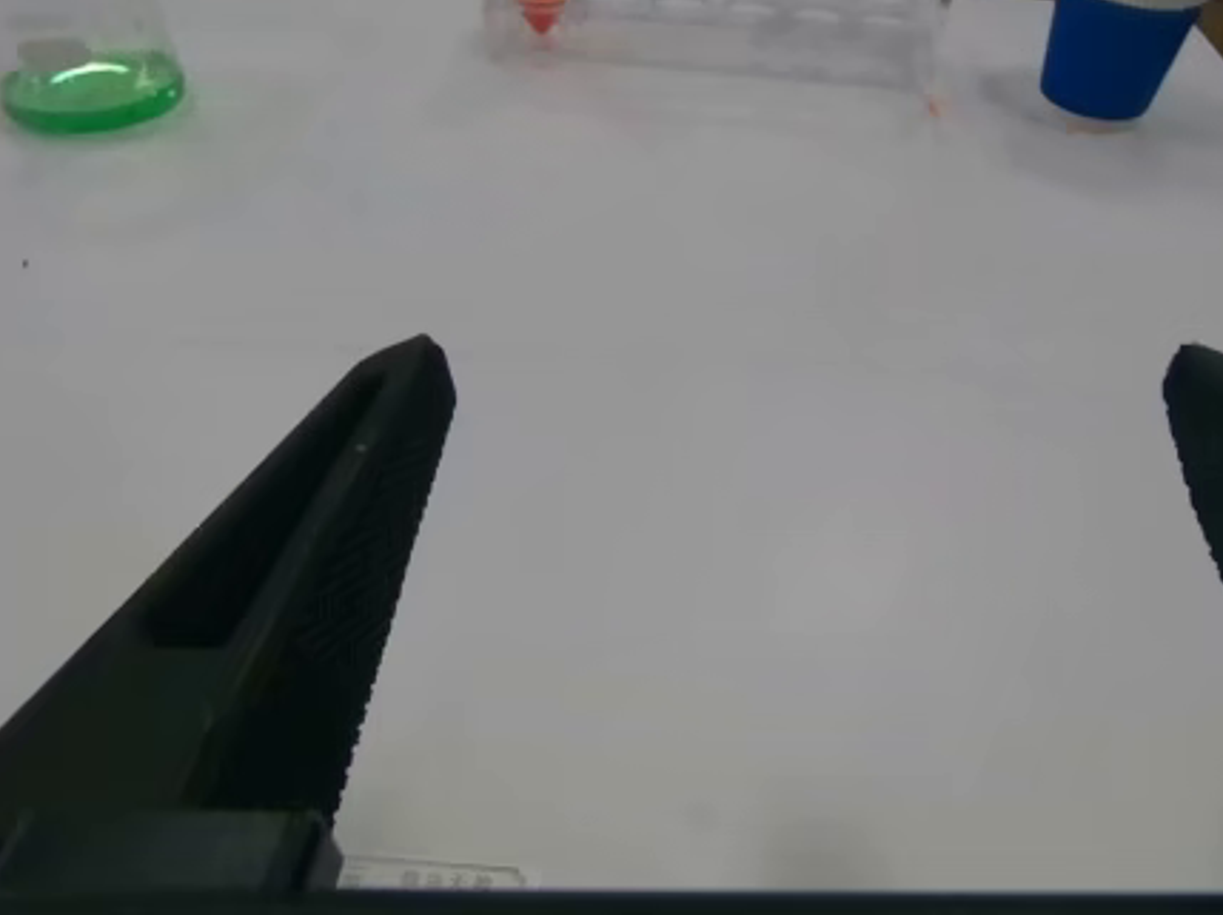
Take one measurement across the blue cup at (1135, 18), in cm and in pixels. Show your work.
Physical size ≈ 6.5 cm
Edges: (1055, 3), (1189, 28)
Size in the image = √((1189 - 1055)² + (28 - 3)²) = 136 px
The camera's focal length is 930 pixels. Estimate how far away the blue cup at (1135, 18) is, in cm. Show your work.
Depth = focal length × physical size / size in the image = 930 × 6.5 / 136 = 44.4 cm
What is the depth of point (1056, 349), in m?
0.36
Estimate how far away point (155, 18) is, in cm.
40.6
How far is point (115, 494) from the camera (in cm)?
27.1
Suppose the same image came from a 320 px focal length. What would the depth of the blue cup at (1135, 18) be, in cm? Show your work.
Depth = focal length × physical size / size in the image = 320 × 6.5 / 136 = 15.3 cm
